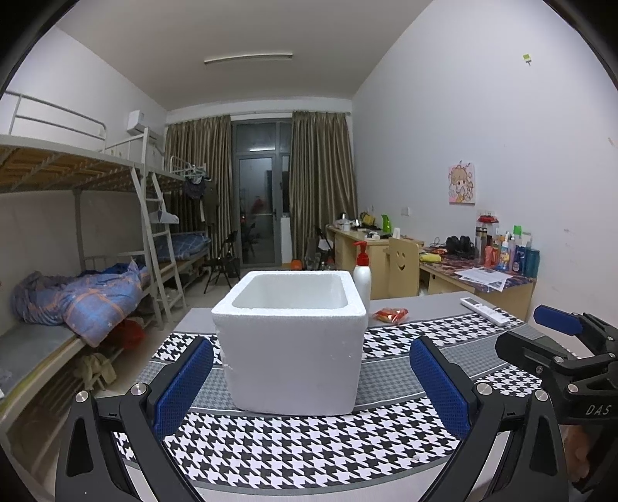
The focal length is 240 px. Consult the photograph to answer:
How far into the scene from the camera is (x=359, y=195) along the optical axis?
362.4 centimetres

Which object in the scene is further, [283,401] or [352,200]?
[352,200]

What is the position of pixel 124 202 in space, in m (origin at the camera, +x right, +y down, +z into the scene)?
(-2.416, -0.861, 2.292)

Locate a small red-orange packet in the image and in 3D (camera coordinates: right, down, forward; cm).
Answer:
[391,314], at (18.7, 10.6, 52.6)

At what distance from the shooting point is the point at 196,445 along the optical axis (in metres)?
0.204

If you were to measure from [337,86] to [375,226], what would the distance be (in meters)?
2.357

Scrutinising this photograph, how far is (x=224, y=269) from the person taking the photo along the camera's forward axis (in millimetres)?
2972

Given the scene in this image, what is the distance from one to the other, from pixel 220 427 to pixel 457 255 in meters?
1.485

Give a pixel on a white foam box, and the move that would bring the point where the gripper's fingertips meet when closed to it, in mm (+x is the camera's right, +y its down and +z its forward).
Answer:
(292,340), offset (-19, 37, 101)

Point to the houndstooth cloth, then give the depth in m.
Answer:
[294, 444], 0.224 m

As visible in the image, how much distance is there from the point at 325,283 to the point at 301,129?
12.466 feet

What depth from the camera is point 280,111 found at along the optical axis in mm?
3317

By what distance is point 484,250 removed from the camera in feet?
3.478

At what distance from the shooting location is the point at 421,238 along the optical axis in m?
1.975

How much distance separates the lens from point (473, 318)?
1.683 feet

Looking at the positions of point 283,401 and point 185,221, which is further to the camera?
point 185,221

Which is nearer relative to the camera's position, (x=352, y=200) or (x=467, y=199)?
(x=467, y=199)

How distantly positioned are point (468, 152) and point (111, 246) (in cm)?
355.9

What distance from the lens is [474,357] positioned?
0.358 meters

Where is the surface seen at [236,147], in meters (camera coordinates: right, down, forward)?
(-1.247, -2.041, 3.498)
